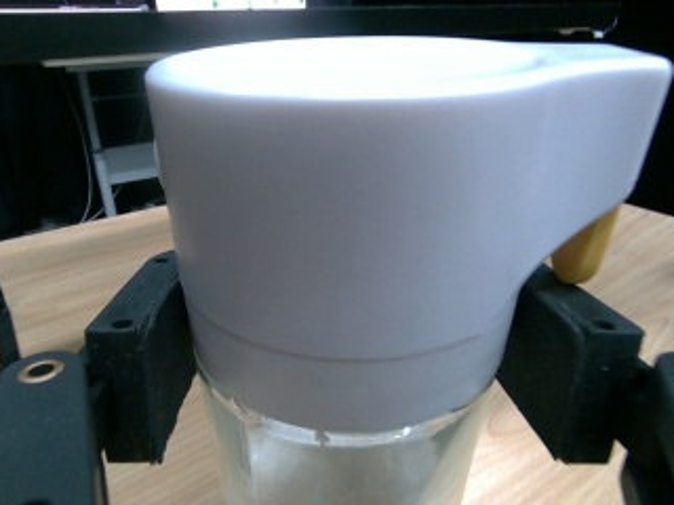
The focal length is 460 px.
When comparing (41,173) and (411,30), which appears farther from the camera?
(41,173)

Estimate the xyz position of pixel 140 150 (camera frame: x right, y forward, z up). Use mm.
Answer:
(-794, 1774, 412)

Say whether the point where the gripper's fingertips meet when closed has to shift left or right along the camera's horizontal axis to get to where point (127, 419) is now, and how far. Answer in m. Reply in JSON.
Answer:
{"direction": "left", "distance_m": 0.031}

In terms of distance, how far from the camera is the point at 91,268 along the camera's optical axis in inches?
16.48

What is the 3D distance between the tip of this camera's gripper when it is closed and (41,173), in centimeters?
208.9

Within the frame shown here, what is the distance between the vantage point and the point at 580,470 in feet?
0.825

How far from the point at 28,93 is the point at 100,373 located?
2.075m

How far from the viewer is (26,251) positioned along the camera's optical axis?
1.458ft

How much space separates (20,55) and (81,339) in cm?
23.6

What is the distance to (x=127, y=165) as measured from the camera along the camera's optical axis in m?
1.757

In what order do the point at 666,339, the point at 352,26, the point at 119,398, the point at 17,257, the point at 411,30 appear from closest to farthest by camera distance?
the point at 119,398 < the point at 352,26 < the point at 411,30 < the point at 666,339 < the point at 17,257

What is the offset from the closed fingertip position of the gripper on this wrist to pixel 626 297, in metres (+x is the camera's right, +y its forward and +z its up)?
(0.242, 0.291, -0.030)

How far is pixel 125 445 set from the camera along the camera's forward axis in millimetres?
69

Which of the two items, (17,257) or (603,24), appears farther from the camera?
(17,257)

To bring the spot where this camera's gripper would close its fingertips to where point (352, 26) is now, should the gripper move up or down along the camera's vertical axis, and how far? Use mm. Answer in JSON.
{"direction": "up", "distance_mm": 122}

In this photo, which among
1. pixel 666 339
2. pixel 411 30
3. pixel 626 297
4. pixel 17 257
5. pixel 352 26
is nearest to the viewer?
pixel 352 26

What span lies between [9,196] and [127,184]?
1.521 ft

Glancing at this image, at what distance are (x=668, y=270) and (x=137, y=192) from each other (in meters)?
1.988

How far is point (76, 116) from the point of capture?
1.753m

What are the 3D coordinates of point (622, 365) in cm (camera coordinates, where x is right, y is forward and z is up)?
(4.2, 7.1, -1.7)

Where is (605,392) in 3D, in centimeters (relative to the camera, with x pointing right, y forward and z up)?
(4.0, 7.2, -2.1)

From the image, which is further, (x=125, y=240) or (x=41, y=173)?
(x=41, y=173)

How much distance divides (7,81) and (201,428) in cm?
194.0

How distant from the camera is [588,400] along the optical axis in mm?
72

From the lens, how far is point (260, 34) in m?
0.203

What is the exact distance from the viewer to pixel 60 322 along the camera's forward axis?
1.126 ft

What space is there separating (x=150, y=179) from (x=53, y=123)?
44.5 cm
